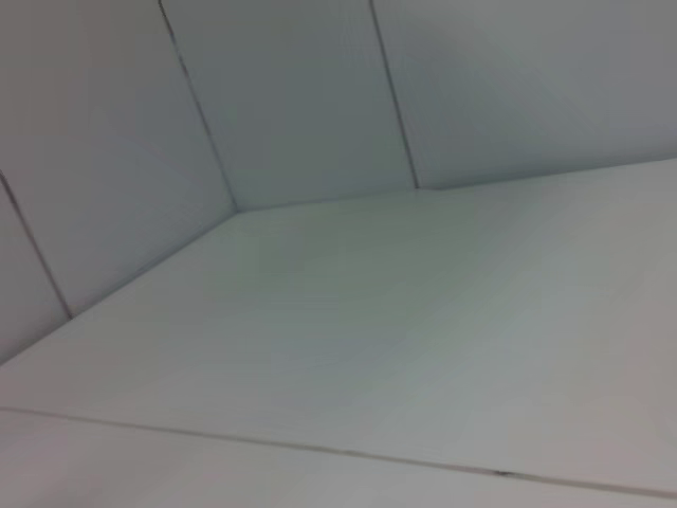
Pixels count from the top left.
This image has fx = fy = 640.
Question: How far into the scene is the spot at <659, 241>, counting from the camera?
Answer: The camera is 636 mm from the spot at <659, 241>.

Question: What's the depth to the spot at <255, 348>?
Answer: It's 680 mm away.

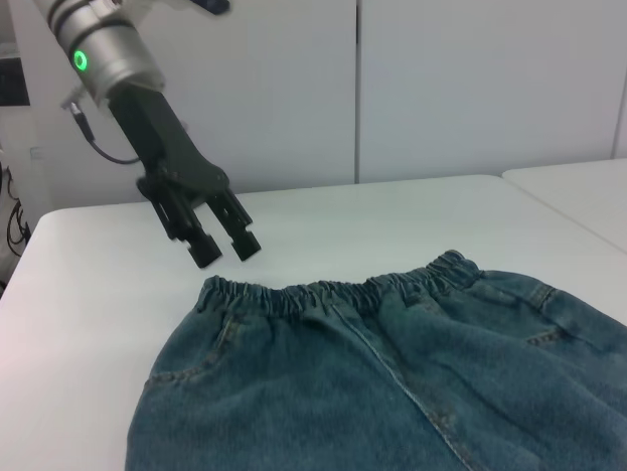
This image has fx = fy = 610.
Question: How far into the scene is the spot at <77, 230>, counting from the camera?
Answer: The camera is 698 mm from the spot at <77, 230>.

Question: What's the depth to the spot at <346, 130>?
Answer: It's 815 mm away.

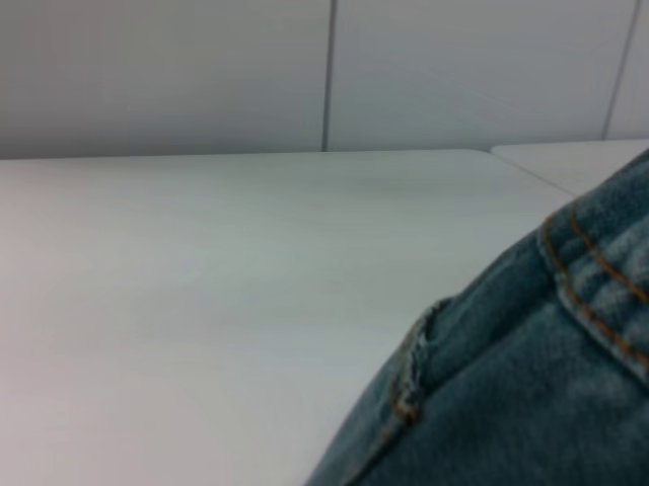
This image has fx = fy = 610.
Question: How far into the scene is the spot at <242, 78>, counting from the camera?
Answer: The camera is 644 mm from the spot at <242, 78>.

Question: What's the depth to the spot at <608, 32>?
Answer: It's 756 mm away.

